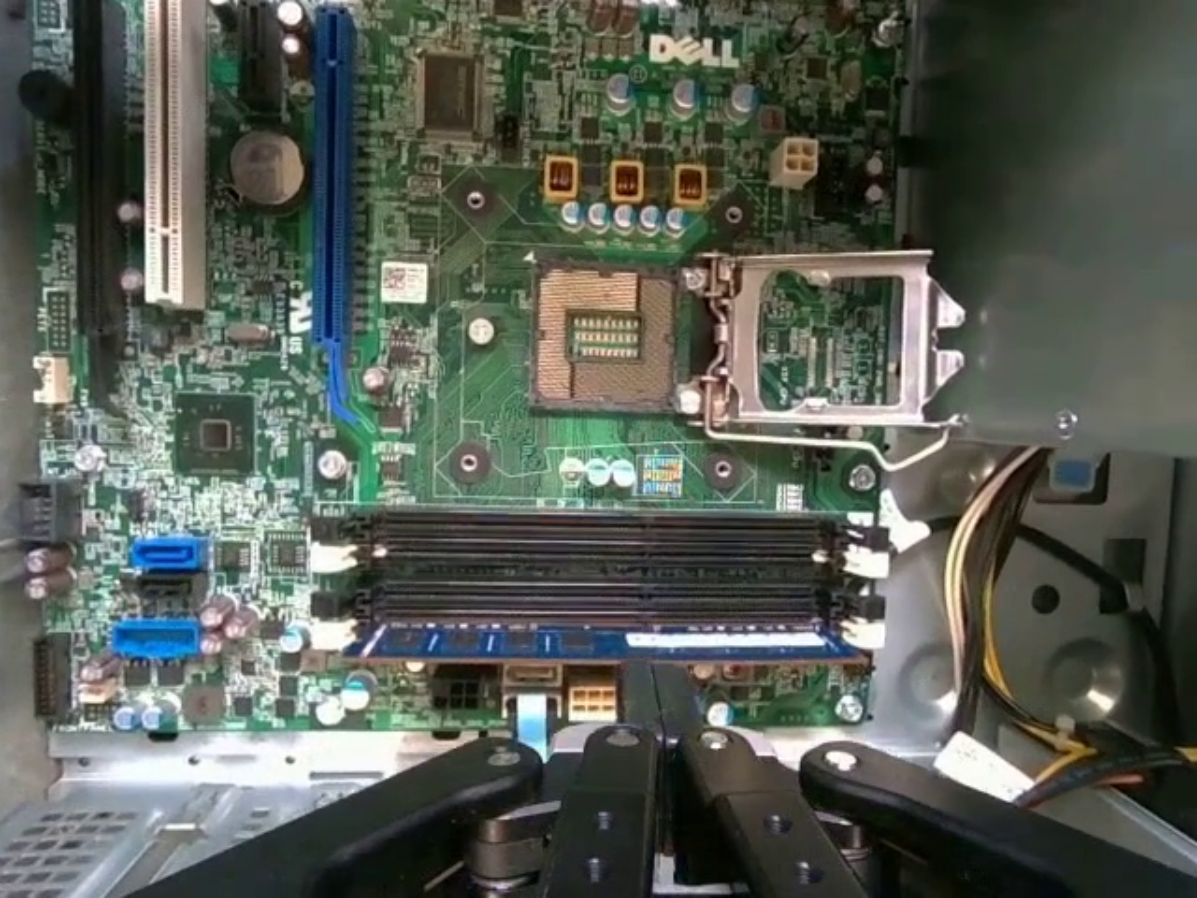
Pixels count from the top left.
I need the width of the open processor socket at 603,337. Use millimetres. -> approx. 40mm
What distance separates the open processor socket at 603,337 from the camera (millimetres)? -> approx. 216mm
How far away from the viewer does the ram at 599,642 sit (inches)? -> approx. 7.9in
